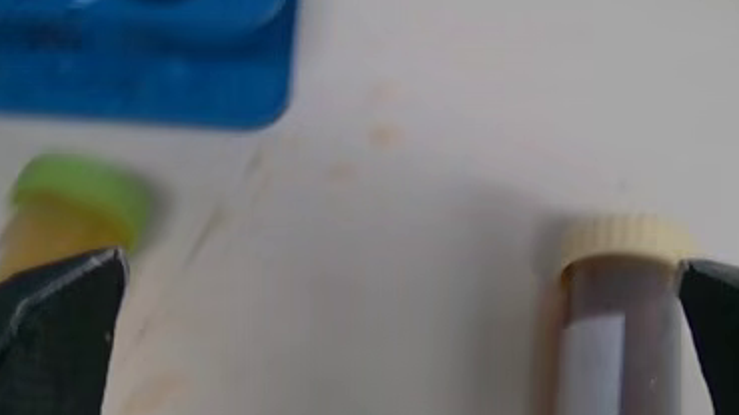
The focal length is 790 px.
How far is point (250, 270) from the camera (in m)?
0.22
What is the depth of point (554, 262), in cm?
23.1
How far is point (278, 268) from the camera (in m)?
0.23
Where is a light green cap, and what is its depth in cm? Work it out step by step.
Position in the image: (90, 184)
Edge pixels: (23, 169), (149, 220)
Size in the image = √((149 − 23)² + (220 − 169)²) = 136 px
Actual size ≈ 3.6 cm
Distance from the camera = focal length × actual size ÷ size in the image = 790 × 3.6 ÷ 136 = 20.9 cm
